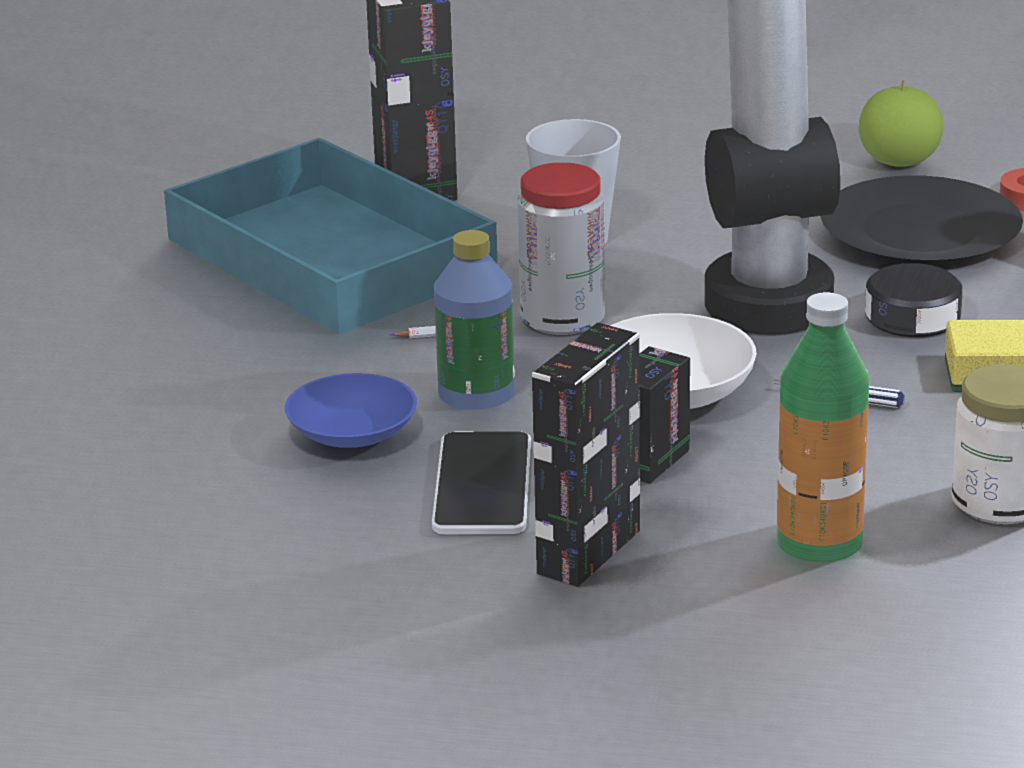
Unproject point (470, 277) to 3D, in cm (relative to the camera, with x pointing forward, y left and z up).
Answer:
(226.0, 3.4, 8.8)

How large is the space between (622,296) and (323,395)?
0.33 meters

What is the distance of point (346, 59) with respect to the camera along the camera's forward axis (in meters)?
3.02

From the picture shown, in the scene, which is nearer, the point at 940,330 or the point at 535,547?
the point at 535,547

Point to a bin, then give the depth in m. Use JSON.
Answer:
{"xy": [323, 232], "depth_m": 2.616}

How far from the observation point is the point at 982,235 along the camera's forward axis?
2566 mm

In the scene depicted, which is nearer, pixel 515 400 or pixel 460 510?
pixel 460 510

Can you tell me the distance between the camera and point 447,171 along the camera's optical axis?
8.738 ft

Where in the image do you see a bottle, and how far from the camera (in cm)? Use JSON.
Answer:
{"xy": [822, 439], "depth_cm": 202.9}

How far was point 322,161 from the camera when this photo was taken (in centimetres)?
269.9

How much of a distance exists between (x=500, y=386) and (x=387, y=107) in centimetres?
42.7

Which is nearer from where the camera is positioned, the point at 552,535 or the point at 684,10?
the point at 552,535

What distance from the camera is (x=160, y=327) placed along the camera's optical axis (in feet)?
8.05

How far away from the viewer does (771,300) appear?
2397mm

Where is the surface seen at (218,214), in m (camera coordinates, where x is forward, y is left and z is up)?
(2.642, 0.284, 0.164)

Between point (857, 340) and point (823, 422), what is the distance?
0.39 meters

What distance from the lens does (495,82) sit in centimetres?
294.9

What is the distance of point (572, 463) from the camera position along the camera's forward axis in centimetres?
200.7

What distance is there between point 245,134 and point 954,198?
2.423 feet
